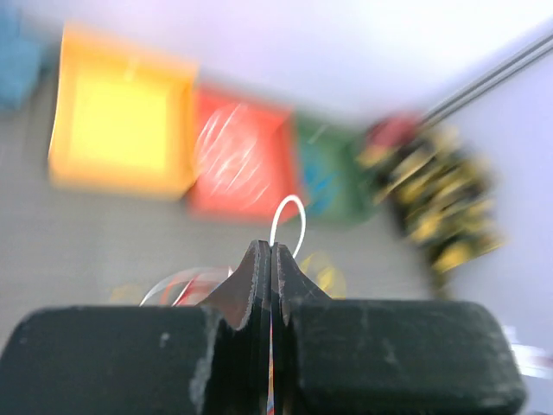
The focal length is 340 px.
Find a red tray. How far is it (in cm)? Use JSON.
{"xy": [244, 149], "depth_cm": 64.6}
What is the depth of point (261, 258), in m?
0.116
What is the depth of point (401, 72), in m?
0.717
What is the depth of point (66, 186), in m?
0.438
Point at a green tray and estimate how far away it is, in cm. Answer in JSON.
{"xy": [339, 189], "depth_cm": 75.6}
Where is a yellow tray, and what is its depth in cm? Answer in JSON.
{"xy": [123, 131], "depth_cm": 52.0}
